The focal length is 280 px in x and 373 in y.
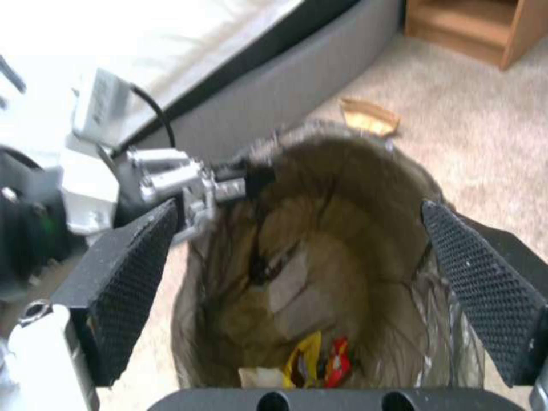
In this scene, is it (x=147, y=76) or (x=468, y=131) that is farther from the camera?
(x=468, y=131)

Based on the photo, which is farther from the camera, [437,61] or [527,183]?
[437,61]

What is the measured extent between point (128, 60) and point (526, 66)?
1.20 m

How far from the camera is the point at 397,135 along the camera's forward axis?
876mm

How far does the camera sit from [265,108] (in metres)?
0.94

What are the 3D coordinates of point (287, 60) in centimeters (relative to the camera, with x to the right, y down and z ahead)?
(4.4, -35.0, 90.3)

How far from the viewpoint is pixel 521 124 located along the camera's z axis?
78.8 centimetres

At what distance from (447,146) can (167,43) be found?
788 millimetres

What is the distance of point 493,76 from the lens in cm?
91.9

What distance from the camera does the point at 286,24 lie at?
0.87 m

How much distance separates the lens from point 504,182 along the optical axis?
0.70m

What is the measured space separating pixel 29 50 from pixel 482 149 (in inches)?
42.85

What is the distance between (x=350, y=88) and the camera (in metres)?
1.06

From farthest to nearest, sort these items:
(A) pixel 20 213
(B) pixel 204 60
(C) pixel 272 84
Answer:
(C) pixel 272 84 > (B) pixel 204 60 > (A) pixel 20 213

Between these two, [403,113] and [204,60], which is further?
[403,113]

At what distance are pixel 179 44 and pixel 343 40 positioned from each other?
570 mm

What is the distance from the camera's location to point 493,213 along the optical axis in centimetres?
66.0

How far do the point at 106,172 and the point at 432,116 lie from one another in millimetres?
938

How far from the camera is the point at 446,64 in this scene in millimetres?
1010

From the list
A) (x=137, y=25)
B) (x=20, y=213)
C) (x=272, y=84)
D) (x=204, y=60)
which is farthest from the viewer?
(x=272, y=84)

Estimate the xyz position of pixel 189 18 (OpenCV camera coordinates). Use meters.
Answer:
(-0.204, -0.334, 0.666)

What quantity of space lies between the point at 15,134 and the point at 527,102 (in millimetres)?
1326

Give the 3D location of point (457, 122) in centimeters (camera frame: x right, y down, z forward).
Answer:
(56.2, -18.8, 84.9)
